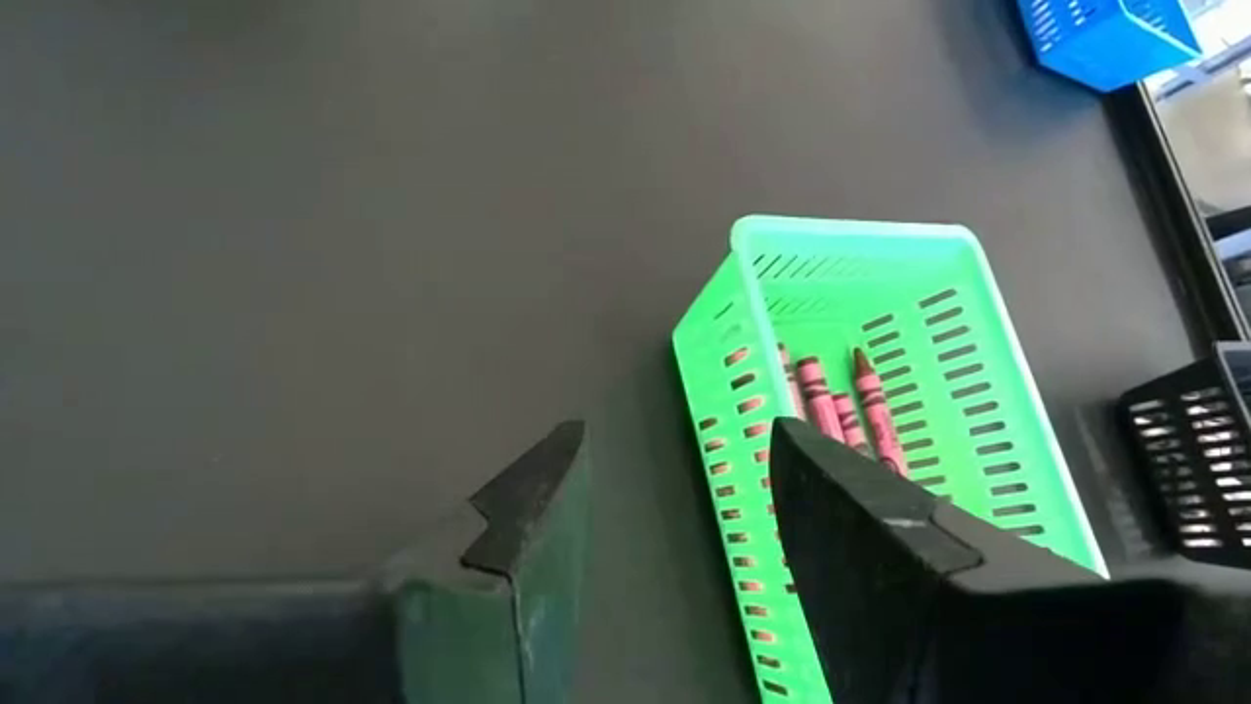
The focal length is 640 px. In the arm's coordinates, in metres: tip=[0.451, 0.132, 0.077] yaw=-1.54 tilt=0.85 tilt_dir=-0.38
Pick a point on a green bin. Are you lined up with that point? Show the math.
Green bin: at (1017, 487)
Where the gripper would land, going straight down: (542, 522)
Offset right in the image ~ 0.153 m
Offset up in the image ~ 0.015 m
Image right, in the arm's axes = (cos(yaw), sin(yaw)) = (cos(-1.54), sin(-1.54)) = (0.031, -1.000)
Image up, in the arm's axes = (-sin(yaw), cos(yaw)) = (1.000, 0.031)
Move = offset right * image right + offset up * image up = 0.153 * (0.031, -1.000) + 0.015 * (1.000, 0.031) = (0.020, -0.153) m
Target = tip + move = (0.451, 0.132) + (0.020, -0.153) = (0.471, -0.021) m
Length of the move = sqrt(0.020**2 + (-0.153)**2) = 0.154 m
Lined up (within 0.02 m)? 0.154 >= 0.02, so no
